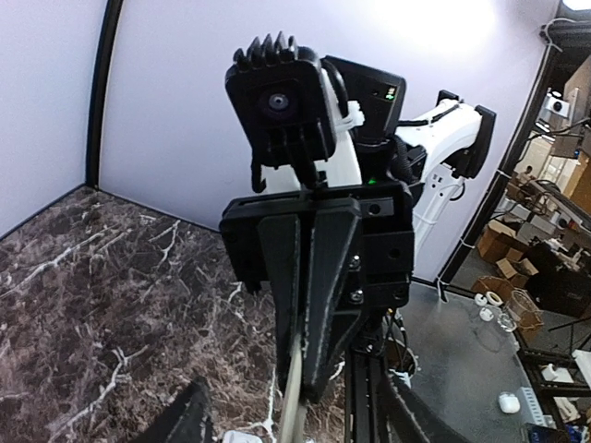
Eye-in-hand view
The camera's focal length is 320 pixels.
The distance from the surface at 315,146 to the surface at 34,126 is 693 mm.
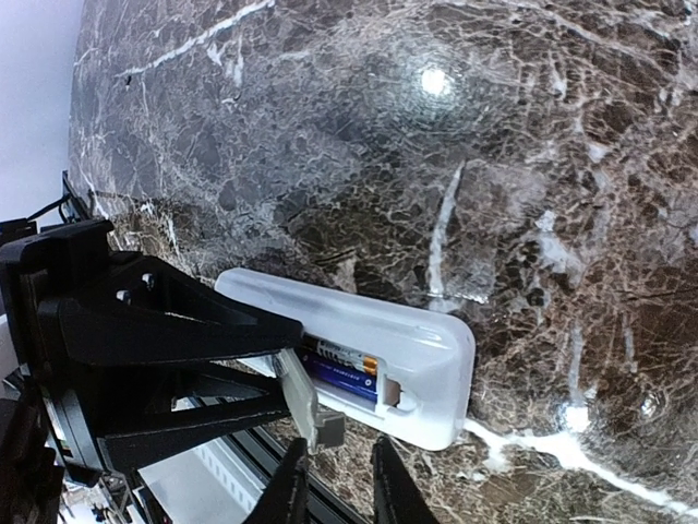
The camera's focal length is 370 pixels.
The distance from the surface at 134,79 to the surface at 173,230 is 144 mm.
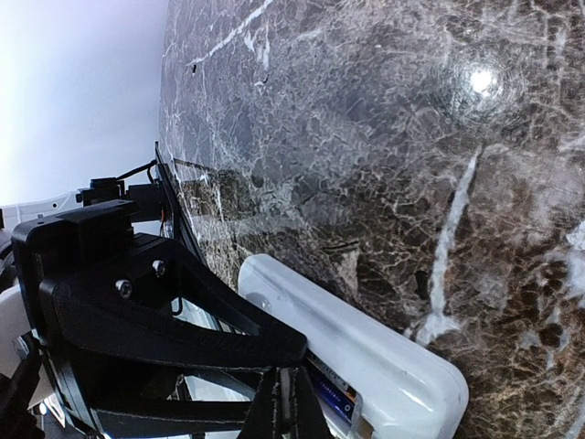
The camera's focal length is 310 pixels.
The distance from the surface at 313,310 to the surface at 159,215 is 426 mm.
